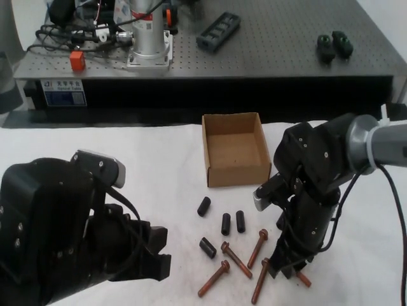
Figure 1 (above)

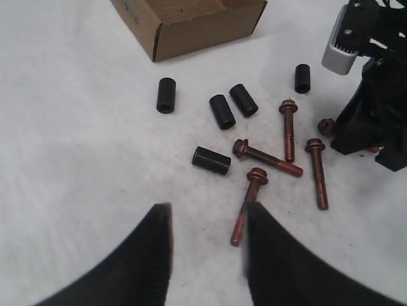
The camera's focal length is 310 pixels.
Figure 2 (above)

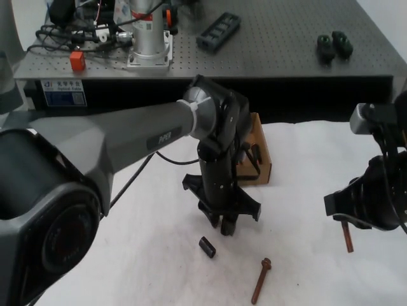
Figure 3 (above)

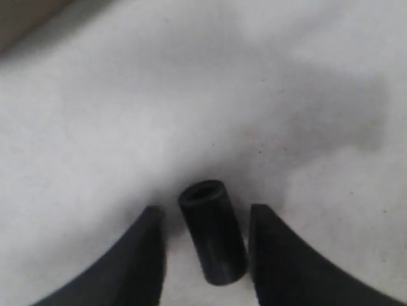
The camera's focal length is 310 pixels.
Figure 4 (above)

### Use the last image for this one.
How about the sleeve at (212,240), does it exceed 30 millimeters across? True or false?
False.

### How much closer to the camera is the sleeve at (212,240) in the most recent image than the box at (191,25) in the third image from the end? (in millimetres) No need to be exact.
225 millimeters.

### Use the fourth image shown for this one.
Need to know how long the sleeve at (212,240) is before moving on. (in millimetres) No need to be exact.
About 38 millimeters.

